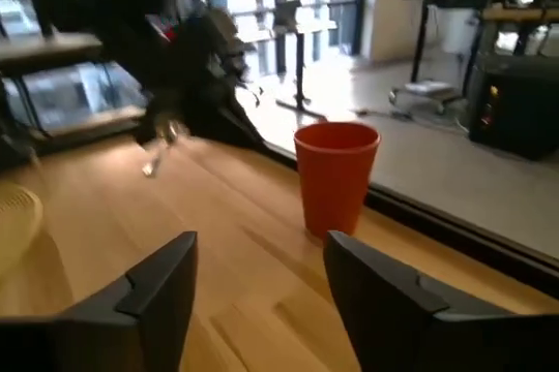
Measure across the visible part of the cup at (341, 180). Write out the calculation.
Real size: about 6.3 cm
Endpoints: (299, 180), (369, 180)
Size in pixels = 369 - 299 = 70 px
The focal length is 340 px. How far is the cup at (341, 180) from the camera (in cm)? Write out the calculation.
Distance = focal length * real size / size in pixels = 340 * 6.3 / 70 = 30.6 cm
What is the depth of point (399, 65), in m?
4.63
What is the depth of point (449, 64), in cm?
379.3
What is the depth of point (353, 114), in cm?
309.2
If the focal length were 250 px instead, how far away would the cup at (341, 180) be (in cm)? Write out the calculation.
Distance = focal length * real size / size in pixels = 250 * 6.3 / 70 = 22.5 cm
